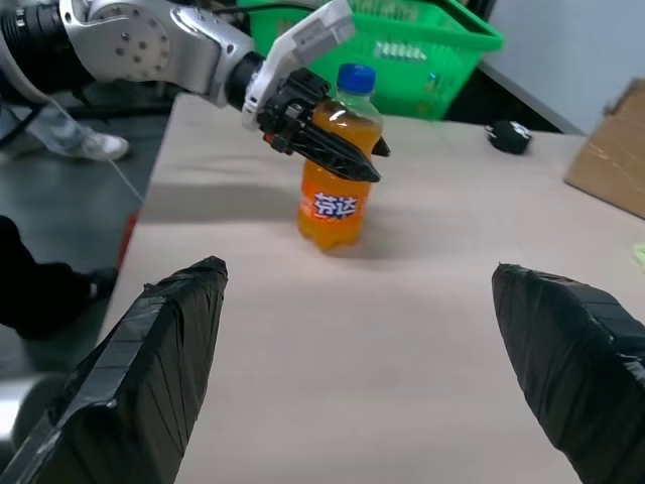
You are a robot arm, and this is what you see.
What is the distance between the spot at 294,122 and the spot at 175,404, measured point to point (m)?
0.268

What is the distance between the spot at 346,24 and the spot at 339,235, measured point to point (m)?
0.173

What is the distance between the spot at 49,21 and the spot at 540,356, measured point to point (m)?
0.367

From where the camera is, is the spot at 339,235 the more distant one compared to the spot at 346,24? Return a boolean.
true

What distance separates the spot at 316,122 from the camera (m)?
0.313

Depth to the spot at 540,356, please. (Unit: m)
0.079

